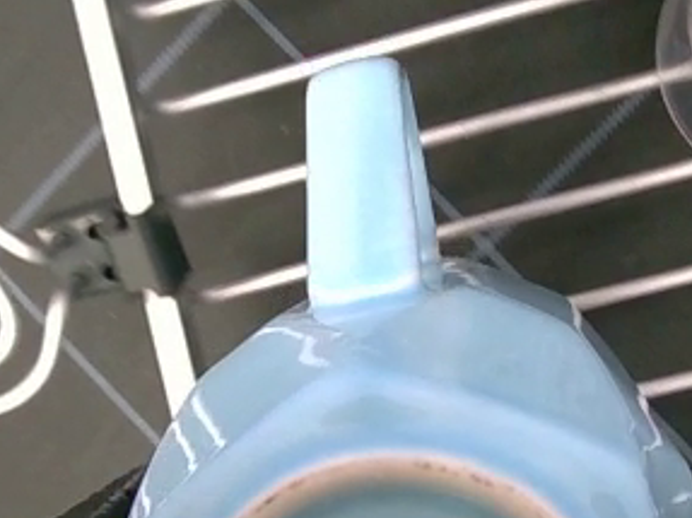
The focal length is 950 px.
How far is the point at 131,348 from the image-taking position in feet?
0.93

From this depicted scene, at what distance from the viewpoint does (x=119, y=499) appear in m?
0.13

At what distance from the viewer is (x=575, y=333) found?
0.396 ft

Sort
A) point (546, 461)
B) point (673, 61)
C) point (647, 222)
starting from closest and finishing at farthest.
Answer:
point (546, 461)
point (673, 61)
point (647, 222)

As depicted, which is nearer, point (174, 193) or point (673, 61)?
point (673, 61)

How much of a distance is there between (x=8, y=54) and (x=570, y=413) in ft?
0.81

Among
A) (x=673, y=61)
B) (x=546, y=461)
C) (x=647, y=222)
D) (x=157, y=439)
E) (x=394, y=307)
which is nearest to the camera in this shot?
(x=546, y=461)

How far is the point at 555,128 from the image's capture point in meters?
0.26

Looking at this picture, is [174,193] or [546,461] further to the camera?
[174,193]

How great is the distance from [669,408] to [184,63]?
0.17 meters

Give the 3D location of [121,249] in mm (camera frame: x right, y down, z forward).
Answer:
(-47, -1, 207)

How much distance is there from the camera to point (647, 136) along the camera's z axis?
25.7 centimetres

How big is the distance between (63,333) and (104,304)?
0.01 m

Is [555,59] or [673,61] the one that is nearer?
[673,61]

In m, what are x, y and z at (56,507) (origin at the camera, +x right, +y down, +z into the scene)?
(-0.087, 0.075, 0.286)

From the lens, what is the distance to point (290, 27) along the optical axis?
0.28m

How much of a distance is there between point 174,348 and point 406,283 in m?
0.10

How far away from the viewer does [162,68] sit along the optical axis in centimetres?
28.7

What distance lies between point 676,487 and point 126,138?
146 millimetres

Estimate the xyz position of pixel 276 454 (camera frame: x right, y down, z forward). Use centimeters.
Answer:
(-0.7, 2.0, 9.5)

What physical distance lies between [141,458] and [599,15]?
0.18 metres

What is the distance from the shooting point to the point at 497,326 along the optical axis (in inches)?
4.42

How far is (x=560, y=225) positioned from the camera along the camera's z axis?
26.0 centimetres
